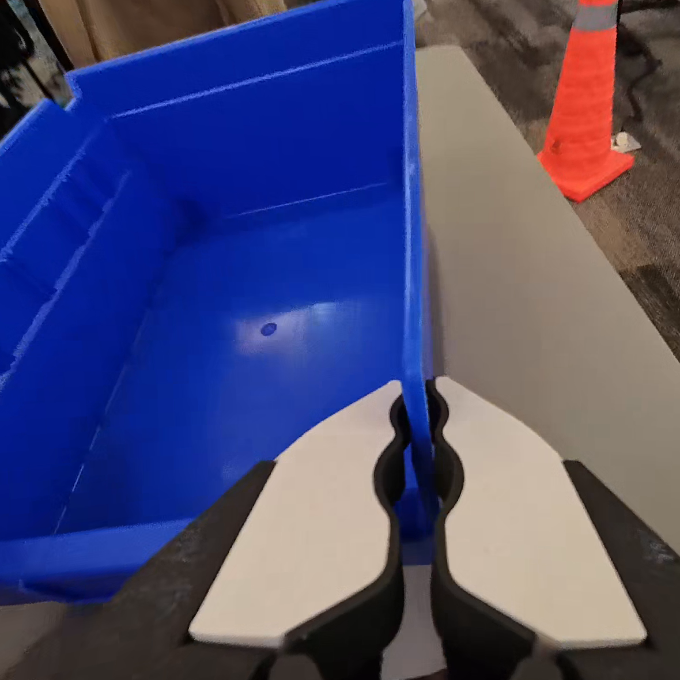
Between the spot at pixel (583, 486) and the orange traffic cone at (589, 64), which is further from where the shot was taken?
the orange traffic cone at (589, 64)
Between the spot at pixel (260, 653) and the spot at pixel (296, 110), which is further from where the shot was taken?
the spot at pixel (296, 110)
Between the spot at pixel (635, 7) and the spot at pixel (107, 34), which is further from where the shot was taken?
the spot at pixel (635, 7)
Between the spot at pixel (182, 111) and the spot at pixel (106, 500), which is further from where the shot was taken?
the spot at pixel (182, 111)
